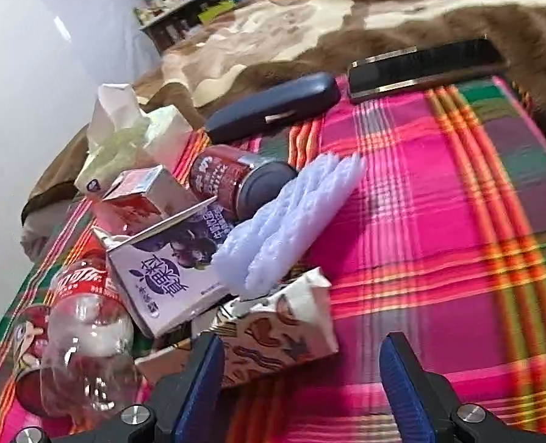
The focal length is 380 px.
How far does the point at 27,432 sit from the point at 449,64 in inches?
14.73

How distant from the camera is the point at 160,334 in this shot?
17.1cm

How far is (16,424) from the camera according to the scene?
232 millimetres

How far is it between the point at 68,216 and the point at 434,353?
1.717ft

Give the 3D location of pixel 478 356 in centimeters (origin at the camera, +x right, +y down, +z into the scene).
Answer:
(8.5, 5.5, 13.2)

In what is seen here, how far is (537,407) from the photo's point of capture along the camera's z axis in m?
0.104

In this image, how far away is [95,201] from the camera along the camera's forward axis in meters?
0.439

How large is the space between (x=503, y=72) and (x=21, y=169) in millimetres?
1605

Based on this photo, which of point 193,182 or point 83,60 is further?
point 83,60

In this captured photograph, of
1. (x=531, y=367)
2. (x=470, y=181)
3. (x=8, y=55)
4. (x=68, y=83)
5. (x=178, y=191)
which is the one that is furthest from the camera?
(x=68, y=83)

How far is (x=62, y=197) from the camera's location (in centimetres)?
67.7

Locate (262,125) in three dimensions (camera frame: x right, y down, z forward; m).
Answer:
(-0.011, -0.094, 0.363)

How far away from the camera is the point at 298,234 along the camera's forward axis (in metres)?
0.179

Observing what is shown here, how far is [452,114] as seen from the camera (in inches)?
10.02

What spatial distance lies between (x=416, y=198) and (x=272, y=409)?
14.4cm

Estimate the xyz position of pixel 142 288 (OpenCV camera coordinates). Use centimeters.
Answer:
(-6.4, 3.2, 17.5)

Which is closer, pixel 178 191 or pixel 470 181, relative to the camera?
pixel 470 181

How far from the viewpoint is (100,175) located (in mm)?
415

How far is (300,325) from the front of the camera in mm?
139

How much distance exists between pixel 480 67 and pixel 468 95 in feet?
0.147

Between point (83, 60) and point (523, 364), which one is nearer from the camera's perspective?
point (523, 364)

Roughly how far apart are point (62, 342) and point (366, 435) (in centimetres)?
17.1

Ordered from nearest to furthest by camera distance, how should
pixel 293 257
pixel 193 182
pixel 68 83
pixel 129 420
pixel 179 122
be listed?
pixel 129 420
pixel 293 257
pixel 193 182
pixel 179 122
pixel 68 83
